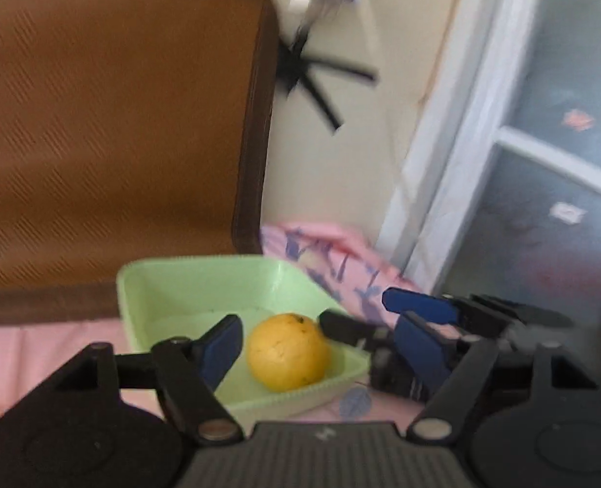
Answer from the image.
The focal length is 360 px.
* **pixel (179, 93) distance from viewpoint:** 30.9cm
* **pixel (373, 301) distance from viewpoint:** 45.3cm
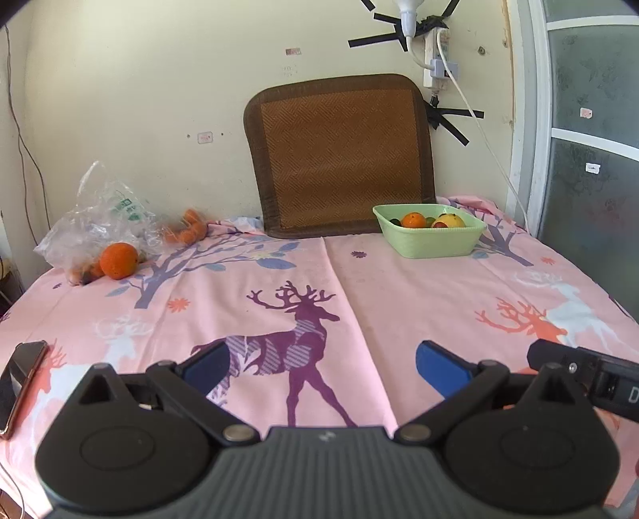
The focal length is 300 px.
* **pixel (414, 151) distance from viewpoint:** 59.5cm
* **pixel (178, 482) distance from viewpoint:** 4.0cm
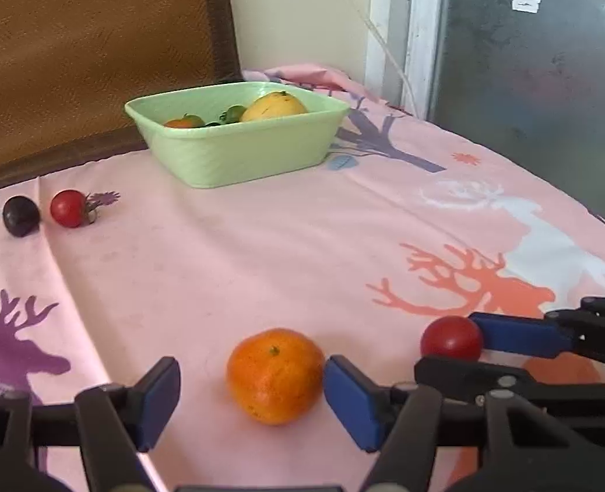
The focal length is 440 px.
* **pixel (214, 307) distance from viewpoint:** 21.9cm
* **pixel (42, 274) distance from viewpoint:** 22.8cm
